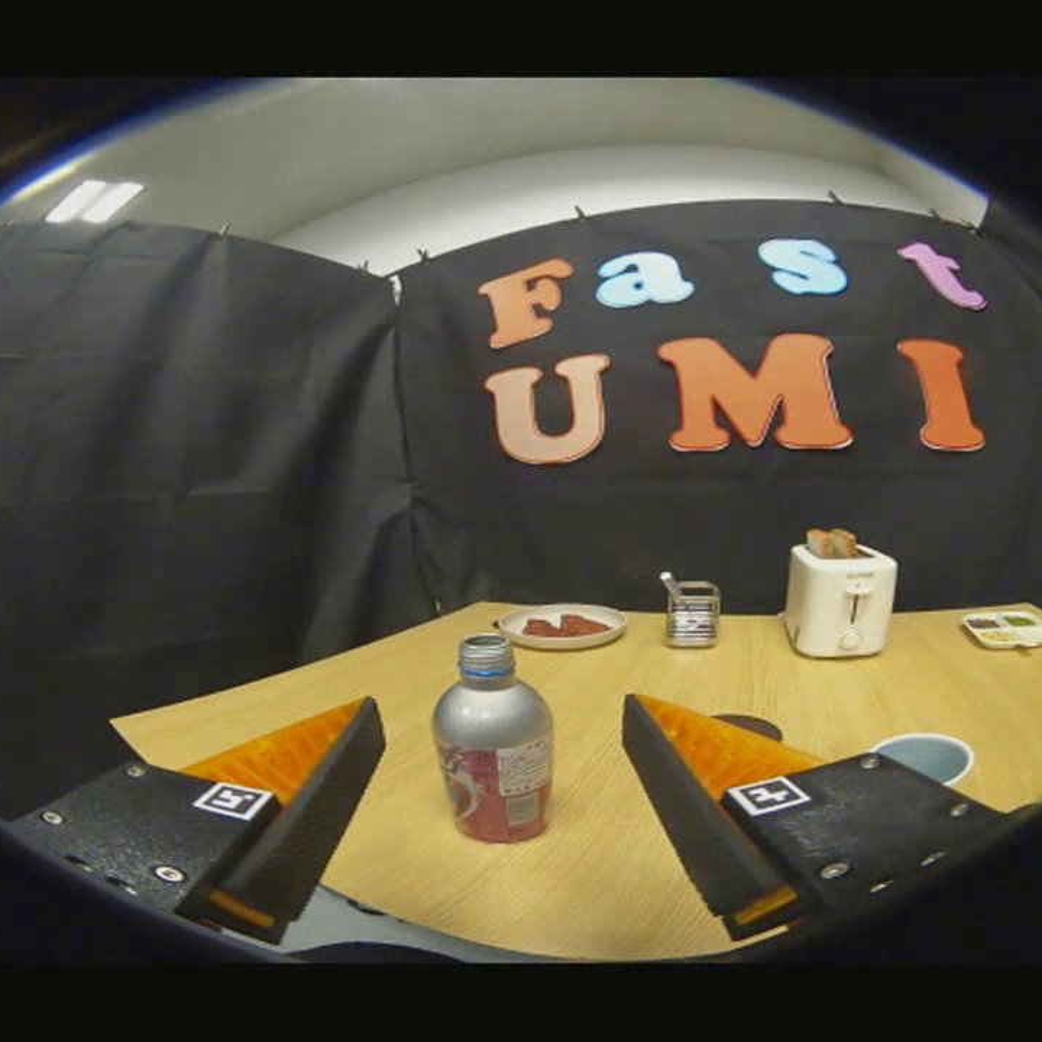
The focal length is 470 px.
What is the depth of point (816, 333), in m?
0.756
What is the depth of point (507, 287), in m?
1.292
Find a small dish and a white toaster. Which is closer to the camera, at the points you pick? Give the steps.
Small dish: pixel (517, 620), depth ≈ 89.2 cm
White toaster: pixel (840, 588), depth ≈ 53.0 cm
Compare the depths: 53.0 < 89.2
Answer: white toaster
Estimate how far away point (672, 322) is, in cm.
98.7
